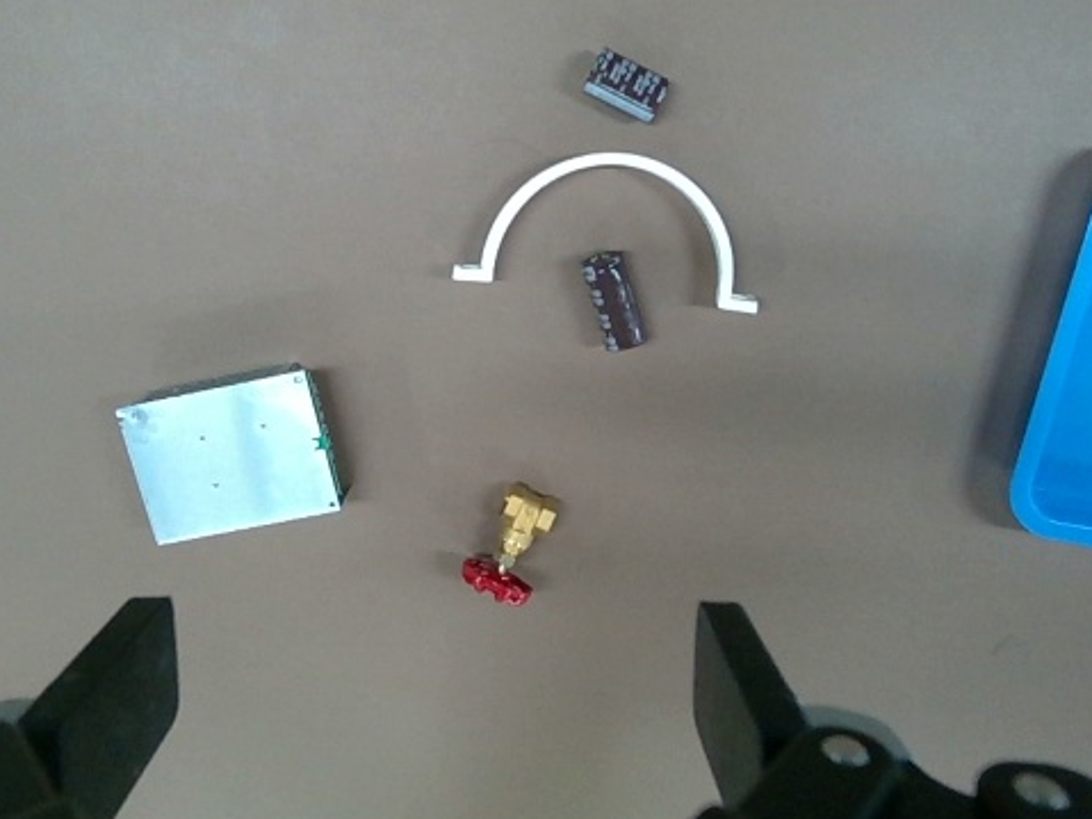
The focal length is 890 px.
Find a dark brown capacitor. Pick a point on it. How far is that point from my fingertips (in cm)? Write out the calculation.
Where the fingertips would meet: pixel (435, 649), depth ≈ 16.4 cm
Dark brown capacitor: pixel (607, 277), depth ≈ 56.8 cm
Ahead = object depth - fingertip depth = 56.8 - 16.4 = 40.4 cm
Right of the fingertips ≈ 8.5 cm
Down from the fingertips ≈ -8.7 cm
Straight-line distance = √(ahead² + right² + down²) = √(40.4² + 8.5² + (-8.7)²) = 42.2 cm
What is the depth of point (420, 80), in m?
0.571
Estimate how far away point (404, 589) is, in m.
0.636
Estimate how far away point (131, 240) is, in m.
0.593
